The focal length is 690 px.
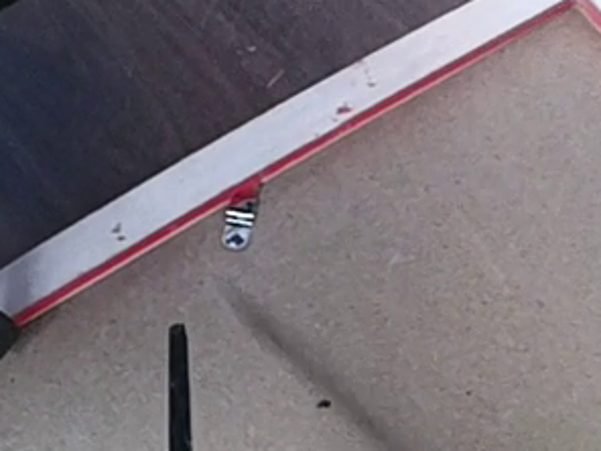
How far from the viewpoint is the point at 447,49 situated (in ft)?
0.693

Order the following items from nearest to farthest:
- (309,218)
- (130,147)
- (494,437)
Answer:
1. (494,437)
2. (309,218)
3. (130,147)

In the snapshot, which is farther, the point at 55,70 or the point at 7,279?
the point at 55,70

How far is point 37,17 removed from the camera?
0.247m

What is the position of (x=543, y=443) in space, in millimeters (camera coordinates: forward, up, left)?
(176, -57, -68)

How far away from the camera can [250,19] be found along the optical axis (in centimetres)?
24.1

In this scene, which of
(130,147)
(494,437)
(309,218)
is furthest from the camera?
(130,147)

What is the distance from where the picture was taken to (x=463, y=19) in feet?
0.707

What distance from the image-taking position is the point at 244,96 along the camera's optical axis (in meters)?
0.229

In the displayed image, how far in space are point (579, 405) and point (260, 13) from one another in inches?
6.58

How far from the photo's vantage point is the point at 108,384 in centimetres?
18.5

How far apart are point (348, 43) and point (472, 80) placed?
0.151 ft

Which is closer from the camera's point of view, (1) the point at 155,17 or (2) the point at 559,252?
(2) the point at 559,252

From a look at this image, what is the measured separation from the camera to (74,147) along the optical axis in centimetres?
22.5

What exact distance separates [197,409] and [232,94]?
0.106 meters

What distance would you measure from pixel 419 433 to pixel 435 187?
71 mm

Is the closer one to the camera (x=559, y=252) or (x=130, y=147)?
(x=559, y=252)

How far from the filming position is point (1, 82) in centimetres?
23.7

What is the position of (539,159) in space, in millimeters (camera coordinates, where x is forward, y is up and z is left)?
(206, 21, -74)

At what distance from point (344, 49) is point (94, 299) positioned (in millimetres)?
119

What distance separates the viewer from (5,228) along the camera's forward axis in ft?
0.706

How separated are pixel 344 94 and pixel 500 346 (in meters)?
0.086

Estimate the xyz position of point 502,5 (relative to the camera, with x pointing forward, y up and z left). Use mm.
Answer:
(217, 73, -69)
